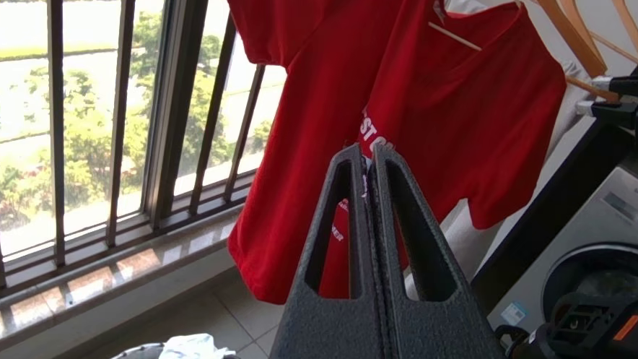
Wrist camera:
Question: how far apart the spot at pixel (242, 132) and the garment seen at (382, 57)
Roughly is fine. Tell me briefly.
Answer: My estimate is 0.77 metres.

Question: Distance of the spot at pixel (242, 132) from the lens? Roughly is fine. Tell me briefly.
Answer: It's 1.36 metres away.

Question: The spot at pixel (150, 284) or the garment seen at (382, 57): which one is nearer the camera? Tell me briefly.
Answer: The garment seen at (382, 57) is the nearer one.

